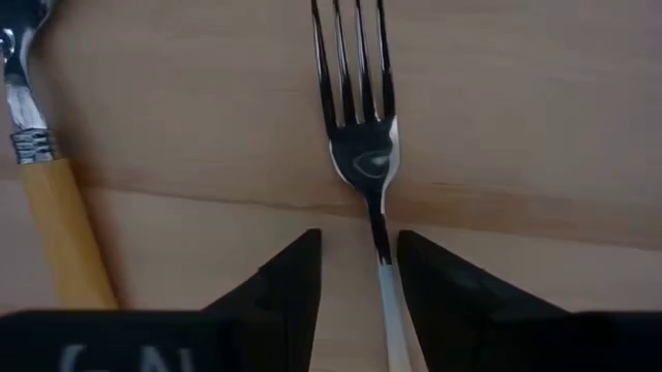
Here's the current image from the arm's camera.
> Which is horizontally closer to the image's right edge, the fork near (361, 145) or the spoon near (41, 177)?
the fork
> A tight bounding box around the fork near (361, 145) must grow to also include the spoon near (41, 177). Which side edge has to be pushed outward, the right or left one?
left
